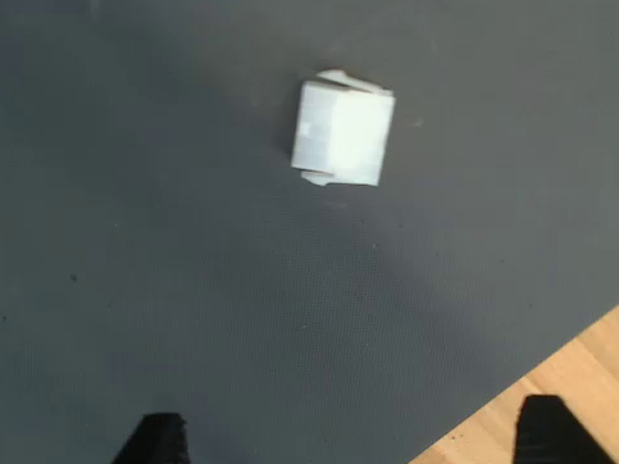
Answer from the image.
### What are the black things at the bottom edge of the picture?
Probably the gripper's fingertips

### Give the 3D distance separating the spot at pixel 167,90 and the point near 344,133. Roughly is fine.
2 inches

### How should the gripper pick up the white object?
Gently, by its opposite sides

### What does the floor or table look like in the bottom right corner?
Light brown wood

